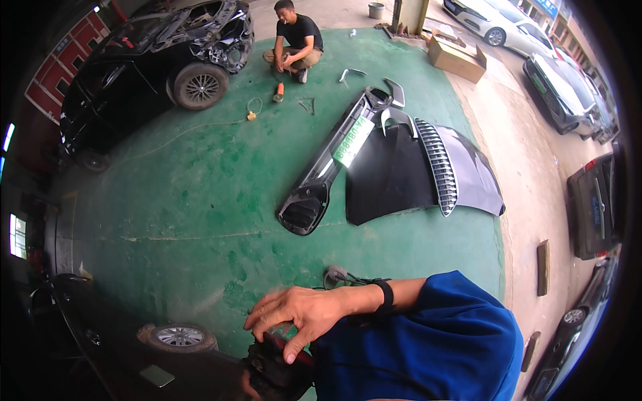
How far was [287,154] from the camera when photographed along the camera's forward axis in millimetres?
1639

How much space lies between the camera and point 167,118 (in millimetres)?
1754

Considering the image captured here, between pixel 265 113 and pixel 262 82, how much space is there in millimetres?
439

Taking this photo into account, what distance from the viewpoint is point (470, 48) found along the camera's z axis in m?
1.668

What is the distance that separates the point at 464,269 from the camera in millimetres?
1193

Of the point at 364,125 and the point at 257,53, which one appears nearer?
the point at 364,125

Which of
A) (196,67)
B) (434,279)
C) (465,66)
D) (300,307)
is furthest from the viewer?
(465,66)

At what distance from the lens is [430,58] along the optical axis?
72.19 inches

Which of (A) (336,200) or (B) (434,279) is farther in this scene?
(A) (336,200)

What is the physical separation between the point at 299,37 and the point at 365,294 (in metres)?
2.170

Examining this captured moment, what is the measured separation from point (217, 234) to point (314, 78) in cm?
173.5

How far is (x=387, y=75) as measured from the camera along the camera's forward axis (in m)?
1.801

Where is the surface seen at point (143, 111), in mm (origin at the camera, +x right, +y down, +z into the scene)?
(-1844, -851, 1524)

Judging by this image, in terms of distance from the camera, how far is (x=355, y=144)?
4.769 ft

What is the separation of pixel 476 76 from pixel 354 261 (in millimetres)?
2550

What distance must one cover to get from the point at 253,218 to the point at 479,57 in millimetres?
3050

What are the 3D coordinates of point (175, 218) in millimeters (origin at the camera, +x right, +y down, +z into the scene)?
(-1251, 255, 1535)

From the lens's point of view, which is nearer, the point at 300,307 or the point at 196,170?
the point at 300,307

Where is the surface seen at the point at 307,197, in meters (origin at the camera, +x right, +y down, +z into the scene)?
(-0.041, 0.052, 1.428)

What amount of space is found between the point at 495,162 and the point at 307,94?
2.043 m

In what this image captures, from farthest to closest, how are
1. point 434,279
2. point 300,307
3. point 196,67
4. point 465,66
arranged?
point 465,66, point 196,67, point 434,279, point 300,307

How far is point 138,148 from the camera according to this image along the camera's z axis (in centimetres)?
172.0

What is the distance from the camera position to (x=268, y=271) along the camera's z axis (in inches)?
54.38
